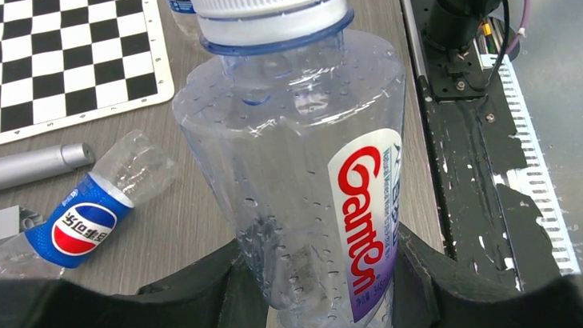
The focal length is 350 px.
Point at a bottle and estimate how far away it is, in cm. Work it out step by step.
Pixel: (130, 176)
Edges: (65, 198), (102, 240)
Span in the image = √((102 − 65)² + (240 − 198)²) = 56 px
True span ≈ 5.1 cm
Depth = focal length × true span / span in the image = 350 × 5.1 / 56 = 31.9 cm
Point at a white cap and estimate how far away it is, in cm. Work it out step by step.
Pixel: (245, 18)
Edges: (198, 18), (343, 18)
Span in the image = 343 − 198 = 145 px
True span ≈ 2.8 cm
Depth = focal length × true span / span in the image = 350 × 2.8 / 145 = 6.8 cm
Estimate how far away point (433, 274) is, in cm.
8.4
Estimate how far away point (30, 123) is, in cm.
41.2
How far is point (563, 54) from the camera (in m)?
0.470
